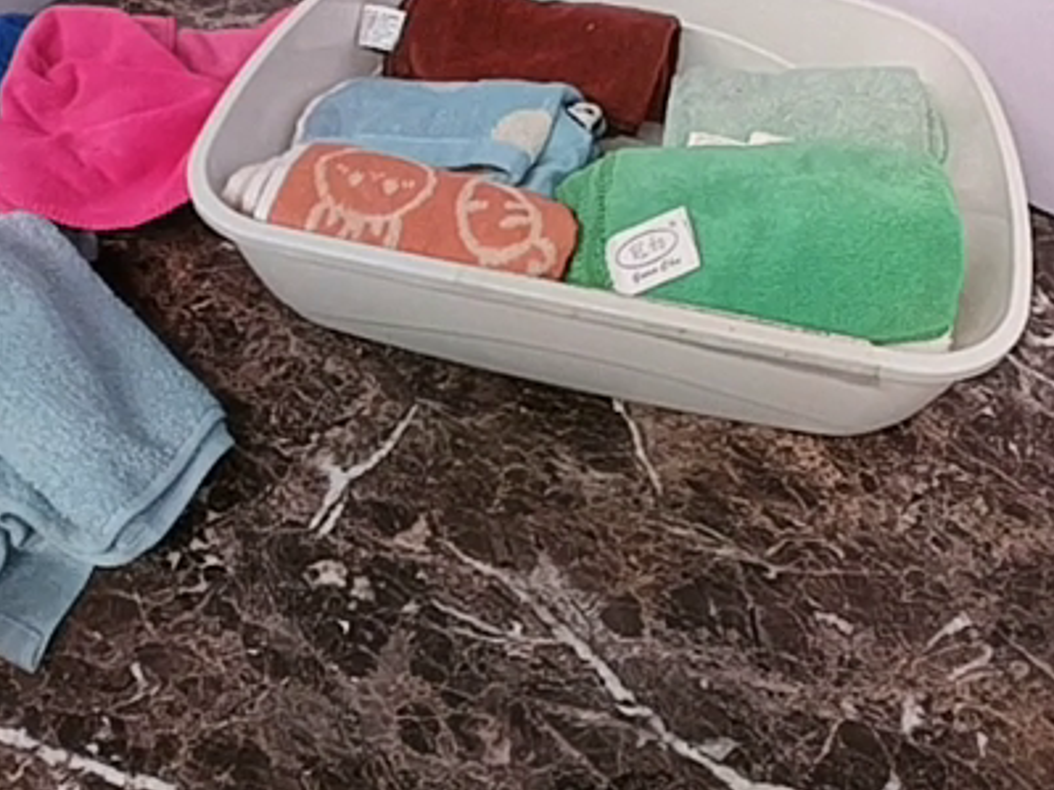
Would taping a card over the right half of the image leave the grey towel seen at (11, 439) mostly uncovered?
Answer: yes
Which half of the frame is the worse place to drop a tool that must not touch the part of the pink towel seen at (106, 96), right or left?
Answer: left
